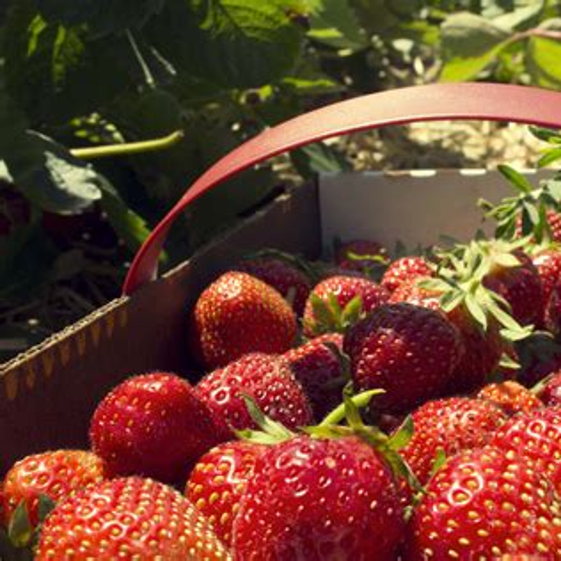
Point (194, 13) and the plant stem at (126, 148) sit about 2 inches from each other.
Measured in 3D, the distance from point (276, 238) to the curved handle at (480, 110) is 8 inches.
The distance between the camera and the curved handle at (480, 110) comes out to 21 inches.
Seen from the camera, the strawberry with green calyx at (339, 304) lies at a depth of 24 inches.
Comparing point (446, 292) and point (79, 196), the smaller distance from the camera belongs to point (446, 292).
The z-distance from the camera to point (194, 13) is 28 inches.
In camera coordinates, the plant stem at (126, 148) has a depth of 29 inches.
